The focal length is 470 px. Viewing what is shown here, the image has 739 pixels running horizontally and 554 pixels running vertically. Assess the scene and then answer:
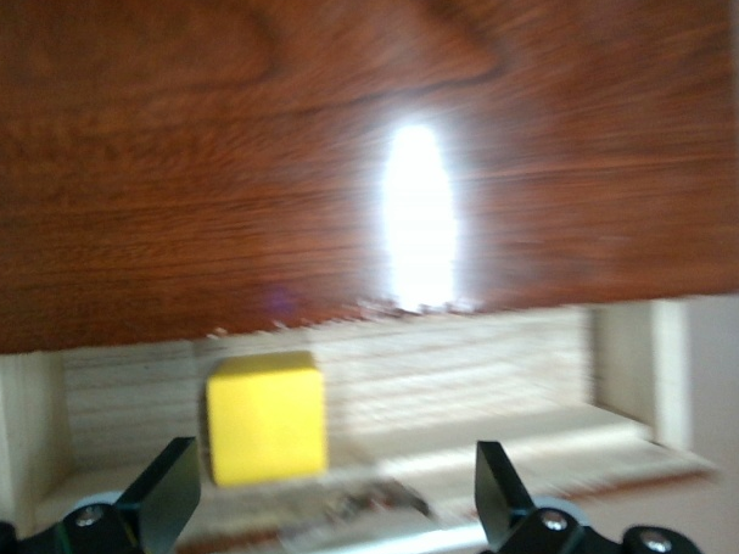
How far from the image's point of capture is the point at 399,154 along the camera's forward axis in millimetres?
177

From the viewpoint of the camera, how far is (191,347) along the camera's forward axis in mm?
249

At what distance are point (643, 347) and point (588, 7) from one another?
0.567 feet

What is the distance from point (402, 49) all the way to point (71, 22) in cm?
11.5

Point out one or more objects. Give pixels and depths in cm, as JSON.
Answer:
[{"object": "box", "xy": [345, 146], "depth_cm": 17.4}, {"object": "block", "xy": [266, 415], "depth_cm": 20.6}, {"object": "tray floor", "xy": [469, 401], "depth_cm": 27.2}]

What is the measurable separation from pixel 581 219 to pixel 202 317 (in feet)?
0.491

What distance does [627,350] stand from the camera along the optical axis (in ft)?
0.866

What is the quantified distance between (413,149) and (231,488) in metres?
0.166

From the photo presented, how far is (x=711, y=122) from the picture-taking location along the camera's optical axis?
0.640 ft

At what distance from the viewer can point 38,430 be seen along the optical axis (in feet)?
0.709

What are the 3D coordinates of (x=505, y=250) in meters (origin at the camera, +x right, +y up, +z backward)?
(0.053, 0.010, -0.183)

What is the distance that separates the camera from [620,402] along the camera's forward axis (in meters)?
0.267

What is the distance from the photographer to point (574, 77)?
0.186 metres

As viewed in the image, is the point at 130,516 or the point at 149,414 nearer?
the point at 130,516

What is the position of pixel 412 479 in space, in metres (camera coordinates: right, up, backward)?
(0.020, -0.097, -0.224)

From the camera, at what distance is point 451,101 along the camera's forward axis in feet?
0.589

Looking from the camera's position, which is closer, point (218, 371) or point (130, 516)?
point (130, 516)

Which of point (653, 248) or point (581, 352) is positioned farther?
point (581, 352)
